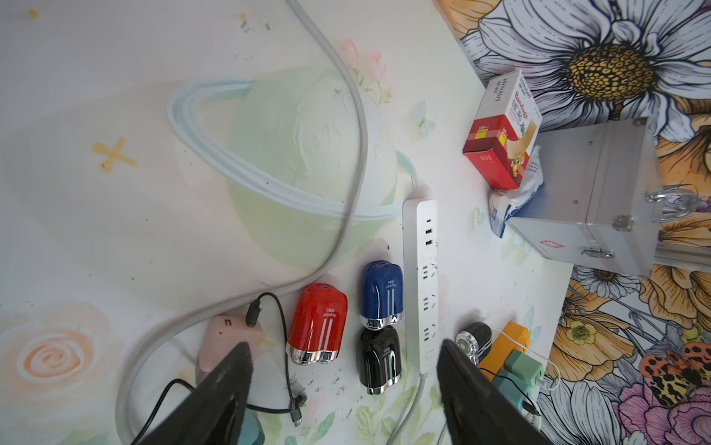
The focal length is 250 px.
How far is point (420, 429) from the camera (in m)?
0.387
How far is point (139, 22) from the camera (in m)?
0.175
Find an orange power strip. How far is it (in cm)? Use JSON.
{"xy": [507, 343], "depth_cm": 48.4}
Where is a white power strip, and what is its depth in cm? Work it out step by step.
Pixel: (421, 277)
Opposite edges: (419, 198), (422, 373)
Size in pixels = √((422 - 419)² + (373 - 198)²) = 175 px
Actual size ≈ 22.3 cm
Depth = focal length × actual size / size in pixels = 250 × 22.3 / 175 = 31.9 cm
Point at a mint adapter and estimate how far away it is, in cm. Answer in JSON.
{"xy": [525, 368], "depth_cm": 43.9}
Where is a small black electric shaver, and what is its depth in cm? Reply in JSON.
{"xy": [475, 338], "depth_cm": 40.3}
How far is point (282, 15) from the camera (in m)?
0.225
